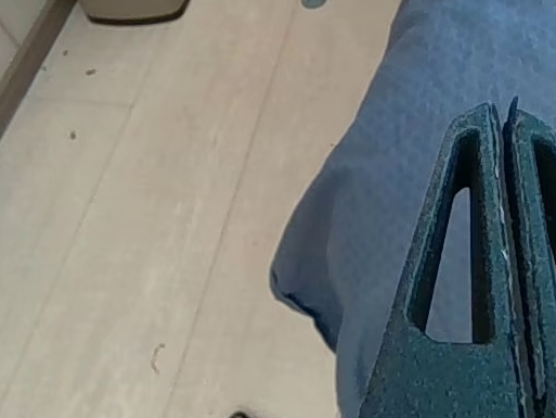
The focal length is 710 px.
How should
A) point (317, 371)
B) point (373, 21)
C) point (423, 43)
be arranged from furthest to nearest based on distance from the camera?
point (373, 21), point (317, 371), point (423, 43)

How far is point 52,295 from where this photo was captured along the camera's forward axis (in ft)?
3.389

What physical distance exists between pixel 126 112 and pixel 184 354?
1.359 feet

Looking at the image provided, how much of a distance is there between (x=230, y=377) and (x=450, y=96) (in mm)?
658

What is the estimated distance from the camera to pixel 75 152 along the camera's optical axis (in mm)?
1146

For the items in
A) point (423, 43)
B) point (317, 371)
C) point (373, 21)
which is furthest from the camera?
point (373, 21)

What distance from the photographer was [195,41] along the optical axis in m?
1.209

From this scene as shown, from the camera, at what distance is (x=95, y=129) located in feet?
3.809

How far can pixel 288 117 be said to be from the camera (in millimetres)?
1092

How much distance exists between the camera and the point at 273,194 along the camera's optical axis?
1034mm

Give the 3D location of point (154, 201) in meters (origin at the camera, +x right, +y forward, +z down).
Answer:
(-0.170, 1.073, -0.013)

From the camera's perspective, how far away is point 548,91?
1.011ft

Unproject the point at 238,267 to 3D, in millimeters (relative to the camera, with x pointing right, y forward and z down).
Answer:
(-48, 992, 77)

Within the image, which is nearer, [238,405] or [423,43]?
[423,43]

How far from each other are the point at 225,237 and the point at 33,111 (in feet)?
1.326

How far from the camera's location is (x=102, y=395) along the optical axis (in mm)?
952

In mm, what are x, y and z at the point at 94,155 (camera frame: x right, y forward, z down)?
(-265, 1135, -82)

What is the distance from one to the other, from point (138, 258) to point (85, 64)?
38.5cm

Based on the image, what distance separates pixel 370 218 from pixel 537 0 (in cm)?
13.9

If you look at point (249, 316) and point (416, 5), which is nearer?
point (416, 5)

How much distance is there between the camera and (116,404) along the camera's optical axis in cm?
94.3

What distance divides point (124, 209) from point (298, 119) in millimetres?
278
